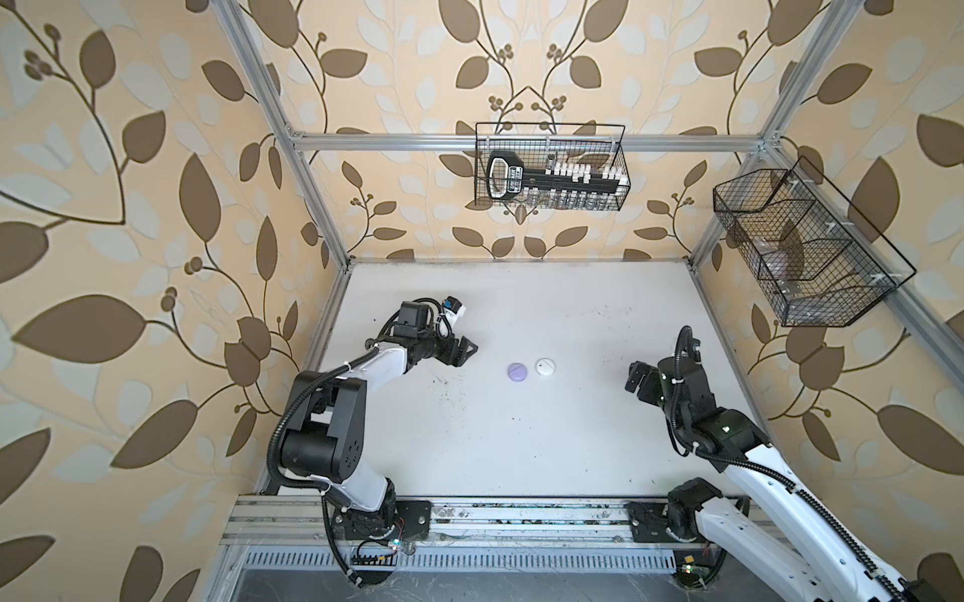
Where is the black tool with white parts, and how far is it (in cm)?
(508, 175), 84.7 cm
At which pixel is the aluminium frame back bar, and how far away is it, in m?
(297, 141), 0.932 m
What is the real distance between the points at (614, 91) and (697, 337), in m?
0.586
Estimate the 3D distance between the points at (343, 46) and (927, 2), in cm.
109.6
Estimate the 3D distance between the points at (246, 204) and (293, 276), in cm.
24.3
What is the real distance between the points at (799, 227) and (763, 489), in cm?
59.6
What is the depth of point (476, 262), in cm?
122.7
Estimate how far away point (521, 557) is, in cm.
71.7
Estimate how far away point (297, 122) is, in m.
0.919
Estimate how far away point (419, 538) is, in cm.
72.9
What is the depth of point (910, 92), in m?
0.616
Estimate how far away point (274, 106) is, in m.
0.863
